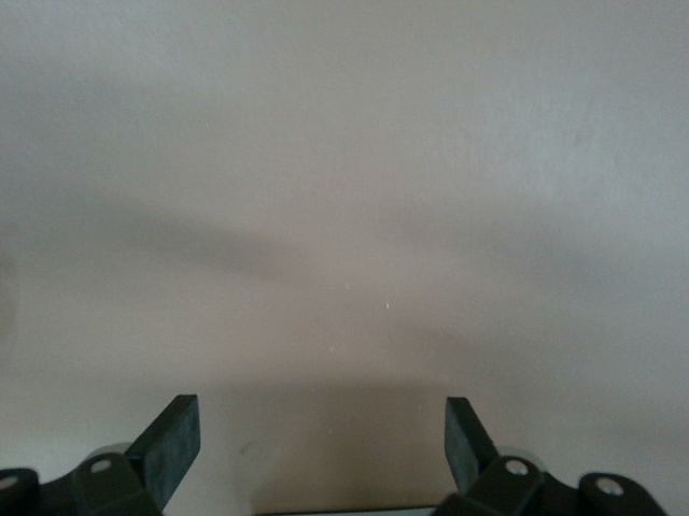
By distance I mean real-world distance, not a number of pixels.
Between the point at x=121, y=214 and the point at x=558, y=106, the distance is 319mm.
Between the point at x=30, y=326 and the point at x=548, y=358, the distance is 423mm.
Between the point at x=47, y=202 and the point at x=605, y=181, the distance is 405mm.
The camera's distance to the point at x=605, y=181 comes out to 303mm.
